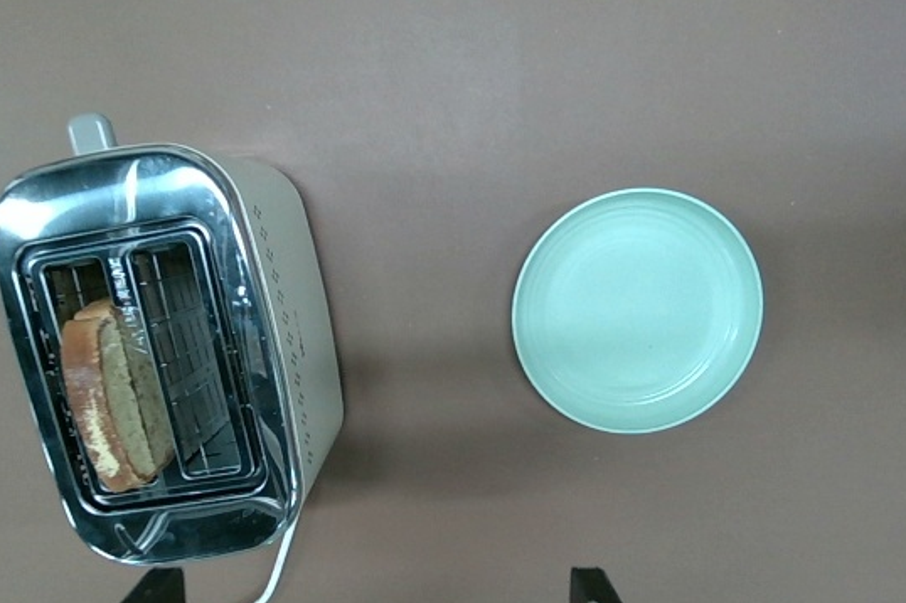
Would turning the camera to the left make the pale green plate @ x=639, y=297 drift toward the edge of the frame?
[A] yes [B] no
A
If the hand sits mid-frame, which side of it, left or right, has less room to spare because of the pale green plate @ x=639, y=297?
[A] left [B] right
B
